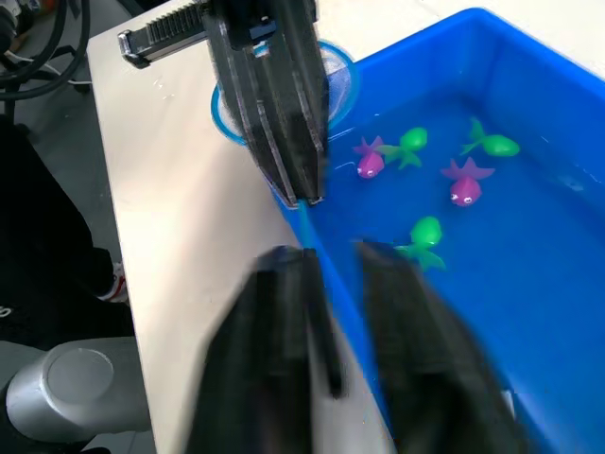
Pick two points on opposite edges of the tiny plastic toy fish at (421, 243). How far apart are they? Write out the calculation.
Actual span ≈ 2.5 cm
Opposite edges: (396, 246), (437, 242)
Span in pixels = √((437 - 396)² + (246 - 242)²) = 41 px
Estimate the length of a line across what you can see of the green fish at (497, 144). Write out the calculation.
Actual span ≈ 3.3 cm
Opposite edges: (470, 137), (518, 151)
Span in pixels = √((518 - 470)² + (151 - 137)²) = 50 px
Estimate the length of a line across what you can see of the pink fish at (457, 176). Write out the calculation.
Actual span ≈ 2.9 cm
Opposite edges: (443, 169), (481, 189)
Span in pixels = √((481 - 443)² + (189 - 169)²) = 43 px
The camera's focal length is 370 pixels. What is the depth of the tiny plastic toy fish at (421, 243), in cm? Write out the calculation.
Distance from the camera = focal length · actual span / span in pixels = 370 · 2.5 / 41 = 22.6 cm
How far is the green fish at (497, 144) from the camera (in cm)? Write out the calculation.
Distance from the camera = focal length · actual span / span in pixels = 370 · 3.3 / 50 = 24.4 cm
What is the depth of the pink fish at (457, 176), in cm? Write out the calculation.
Distance from the camera = focal length · actual span / span in pixels = 370 · 2.9 / 43 = 25.0 cm
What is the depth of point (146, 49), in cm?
12.2
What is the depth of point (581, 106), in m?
0.211
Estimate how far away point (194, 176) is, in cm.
34.0
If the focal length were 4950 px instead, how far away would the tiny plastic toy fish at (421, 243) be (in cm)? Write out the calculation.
Distance from the camera = focal length · actual span / span in pixels = 4950 · 2.5 / 41 = 301.8 cm
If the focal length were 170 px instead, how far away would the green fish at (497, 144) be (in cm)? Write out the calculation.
Distance from the camera = focal length · actual span / span in pixels = 170 · 3.3 / 50 = 11.2 cm
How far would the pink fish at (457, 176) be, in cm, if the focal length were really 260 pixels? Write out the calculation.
Distance from the camera = focal length · actual span / span in pixels = 260 · 2.9 / 43 = 17.5 cm
